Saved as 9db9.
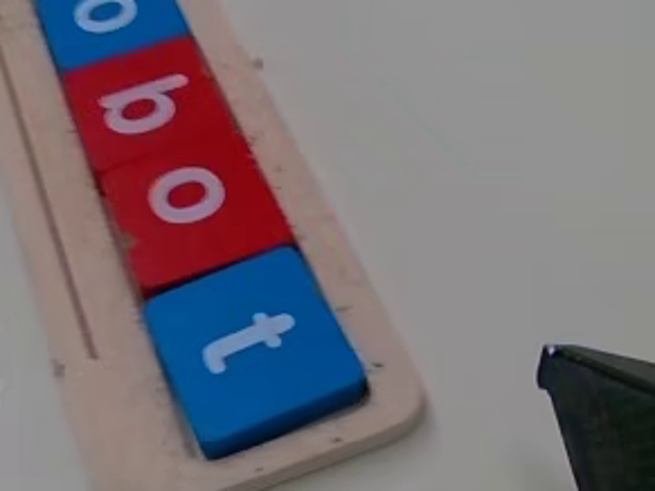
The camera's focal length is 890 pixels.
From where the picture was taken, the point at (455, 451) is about 15.5 centimetres away.
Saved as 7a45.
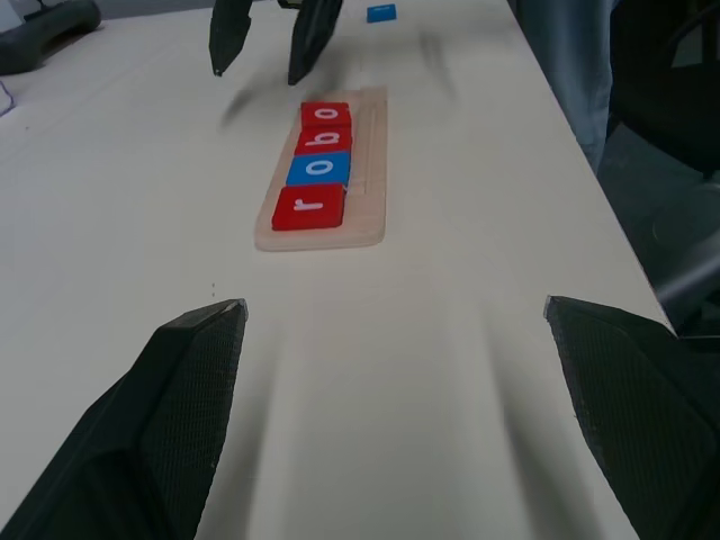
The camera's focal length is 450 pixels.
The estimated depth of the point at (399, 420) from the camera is 12.7 centimetres.
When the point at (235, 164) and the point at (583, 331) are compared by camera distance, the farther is the point at (235, 164).
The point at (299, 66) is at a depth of 28.3 centimetres.
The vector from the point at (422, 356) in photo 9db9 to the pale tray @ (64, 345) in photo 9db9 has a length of 6.5 centimetres.
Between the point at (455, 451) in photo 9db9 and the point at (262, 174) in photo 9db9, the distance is 6.4 centimetres.
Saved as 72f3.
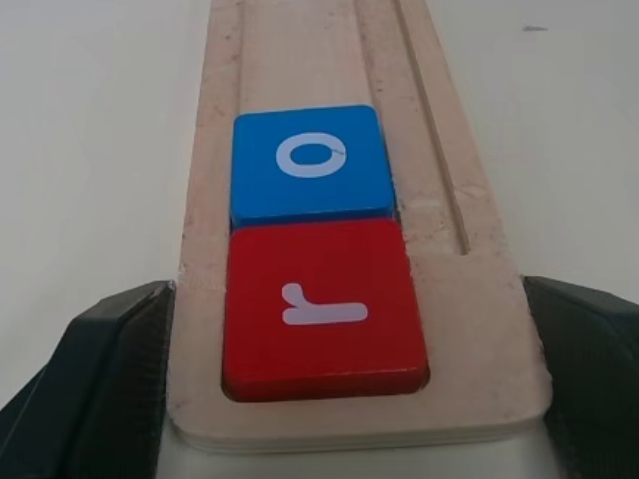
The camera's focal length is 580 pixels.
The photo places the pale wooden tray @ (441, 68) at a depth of 13.6 centimetres.
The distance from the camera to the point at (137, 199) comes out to 12.7 centimetres.
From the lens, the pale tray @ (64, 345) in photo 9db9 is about 15.7 centimetres away.
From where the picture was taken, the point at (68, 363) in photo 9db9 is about 15.5 centimetres away.
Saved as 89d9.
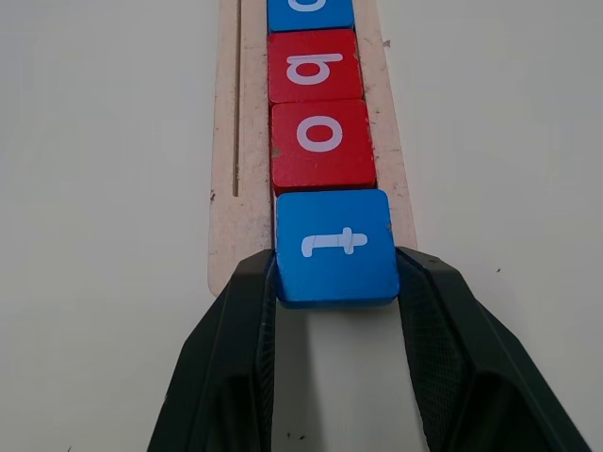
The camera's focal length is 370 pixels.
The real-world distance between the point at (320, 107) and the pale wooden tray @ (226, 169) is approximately 3.5 centimetres.
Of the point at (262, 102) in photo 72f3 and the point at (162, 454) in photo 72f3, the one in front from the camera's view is the point at (162, 454) in photo 72f3.
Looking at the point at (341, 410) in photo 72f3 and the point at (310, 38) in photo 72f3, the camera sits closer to the point at (341, 410) in photo 72f3.
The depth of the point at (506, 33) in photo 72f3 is 15.9 centimetres.
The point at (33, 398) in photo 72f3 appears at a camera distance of 6.5 centimetres.
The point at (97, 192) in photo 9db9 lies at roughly 17.7 centimetres from the camera.
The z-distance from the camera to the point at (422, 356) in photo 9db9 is 16.4 centimetres.
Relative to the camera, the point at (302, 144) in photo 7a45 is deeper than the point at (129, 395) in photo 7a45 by 16.8 centimetres.
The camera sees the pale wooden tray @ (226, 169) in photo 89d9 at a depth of 11.7 centimetres.
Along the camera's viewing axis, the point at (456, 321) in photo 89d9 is 6.6 centimetres out.
